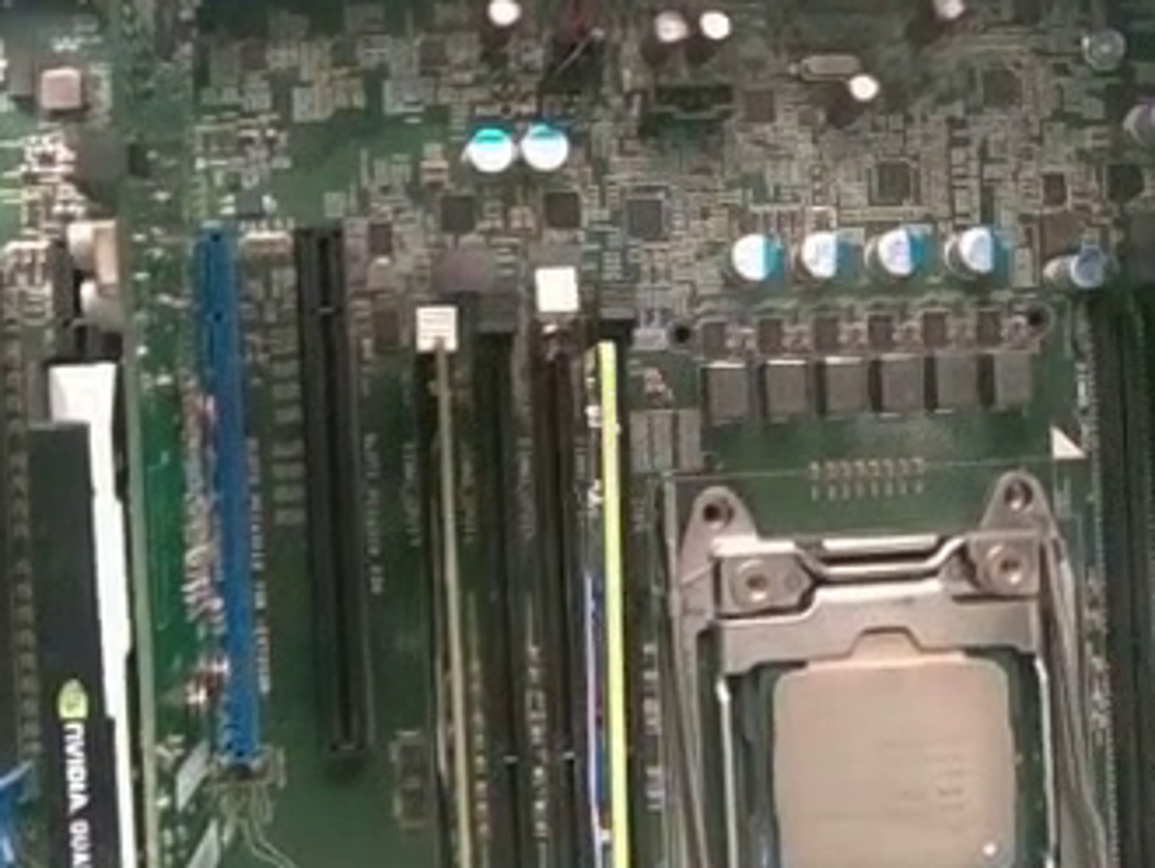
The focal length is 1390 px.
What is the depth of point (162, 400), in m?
0.186
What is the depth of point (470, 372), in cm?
23.9
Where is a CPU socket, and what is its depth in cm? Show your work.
Location: (883, 750)
Opposite edges: (717, 778), (1085, 733)
Apparent size = sqrt((1085 - 717)^2 + (778 - 733)^2) = 371 px
Physical size: about 6.8 cm
Distance = focal length * physical size / apparent size = 1390 * 6.8 / 371 = 25.5 cm
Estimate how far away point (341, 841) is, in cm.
24.4
